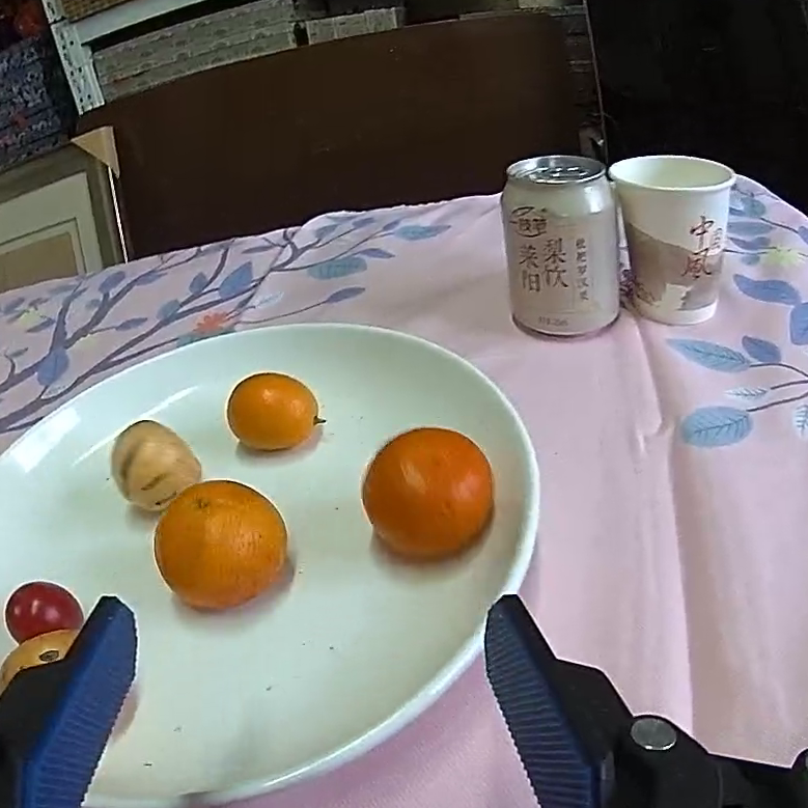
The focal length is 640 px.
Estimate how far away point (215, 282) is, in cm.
48.7
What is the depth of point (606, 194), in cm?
28.7
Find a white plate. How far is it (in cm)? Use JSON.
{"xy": [271, 693], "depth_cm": 19.8}
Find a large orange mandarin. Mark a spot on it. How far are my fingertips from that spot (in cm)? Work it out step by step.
Where the fingertips would meet: at (318, 619), depth ≈ 12.9 cm
Large orange mandarin: at (426, 491), depth ≈ 20.7 cm
Forward = object depth - fingertip depth = 20.7 - 12.9 = 7.8 cm
Right of the fingertips ≈ 3.6 cm
Down from the fingertips ≈ -2.1 cm
Straight-line distance = sqrt(forward^2 + right^2 + down^2) = sqrt(7.8^2 + 3.6^2 + (-2.1)^2) = 8.8 cm
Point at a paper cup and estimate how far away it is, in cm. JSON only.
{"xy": [674, 201], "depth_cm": 27.0}
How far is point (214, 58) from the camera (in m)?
1.006
